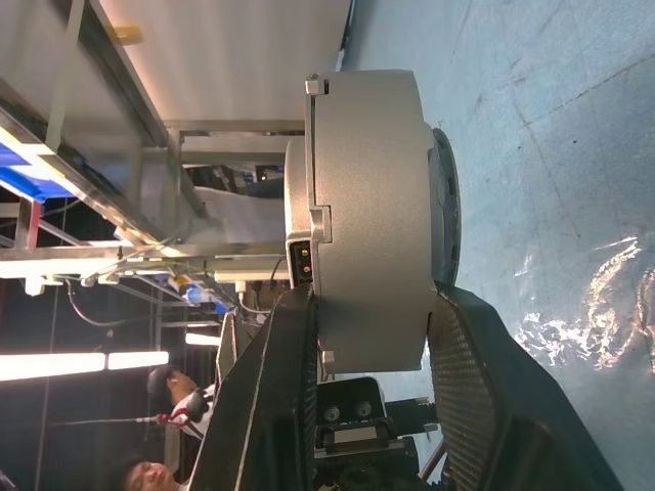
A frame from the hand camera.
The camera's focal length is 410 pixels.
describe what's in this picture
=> A gripper with two dark ridged fingers is holding a grey round metal part over a light blue surface, with a workshop in the background.
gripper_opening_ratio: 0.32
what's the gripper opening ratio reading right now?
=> The gripper opening ratio is 0.32.
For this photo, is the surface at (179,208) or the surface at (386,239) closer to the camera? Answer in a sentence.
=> The surface at (386,239) sits closer.
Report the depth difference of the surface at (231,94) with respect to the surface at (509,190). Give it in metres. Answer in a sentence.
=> The surface at (231,94) is farther by 0.639 metres.
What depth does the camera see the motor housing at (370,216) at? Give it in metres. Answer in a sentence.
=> The motor housing at (370,216) sits about 0.087 metres away.
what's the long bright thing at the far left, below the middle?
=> a lit strip light
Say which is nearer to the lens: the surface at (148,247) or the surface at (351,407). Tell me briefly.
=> Going with the surface at (351,407).
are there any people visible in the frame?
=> Yes, there are people in the background.
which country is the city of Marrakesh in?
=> Morocco
